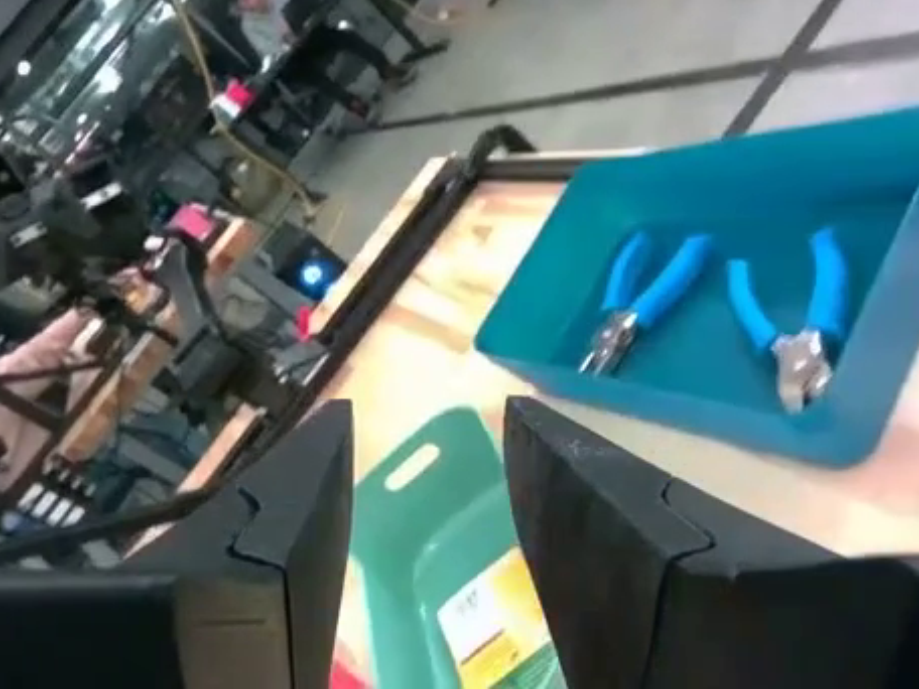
Input: what sideways move puts the gripper in line with the box located at (861,176), in centimeters? Roughly is fine.
Output: 26 centimetres to the right
Input: What distance along the pointing axis separates the jaws from the box located at (861,176), in centimeters? Roughly is fine.
Output: 28 centimetres
